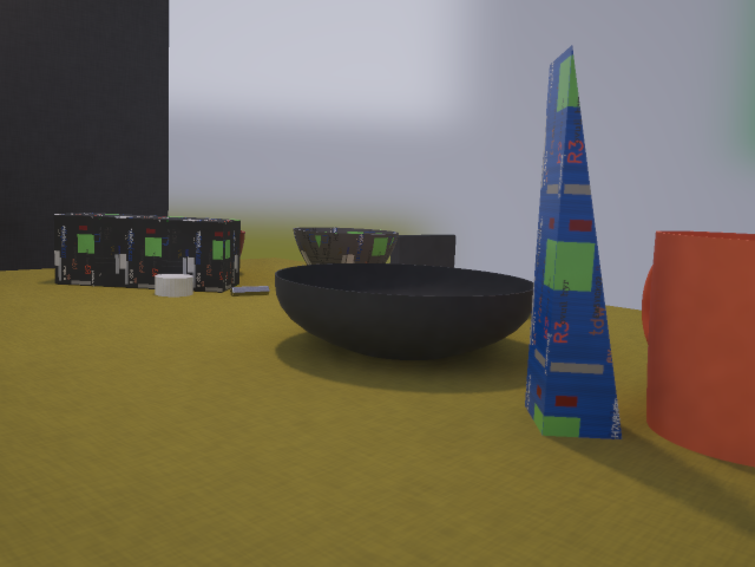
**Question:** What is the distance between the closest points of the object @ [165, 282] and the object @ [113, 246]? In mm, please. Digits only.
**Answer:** 5

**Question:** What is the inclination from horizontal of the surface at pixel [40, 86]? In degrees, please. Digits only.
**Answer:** 90

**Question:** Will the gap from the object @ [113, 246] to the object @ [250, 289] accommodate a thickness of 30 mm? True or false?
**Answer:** False

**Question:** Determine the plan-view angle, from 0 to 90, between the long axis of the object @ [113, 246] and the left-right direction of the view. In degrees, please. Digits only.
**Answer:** 3

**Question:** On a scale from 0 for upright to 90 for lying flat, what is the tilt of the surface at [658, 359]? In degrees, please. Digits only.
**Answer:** 3

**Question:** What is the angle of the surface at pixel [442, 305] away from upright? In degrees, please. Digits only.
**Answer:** 3

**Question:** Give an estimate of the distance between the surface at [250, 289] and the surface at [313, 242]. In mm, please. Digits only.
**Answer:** 128

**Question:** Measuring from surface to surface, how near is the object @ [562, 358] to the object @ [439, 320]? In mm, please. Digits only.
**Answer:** 50

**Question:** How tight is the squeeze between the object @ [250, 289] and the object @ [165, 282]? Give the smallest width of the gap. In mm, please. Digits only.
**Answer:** 36

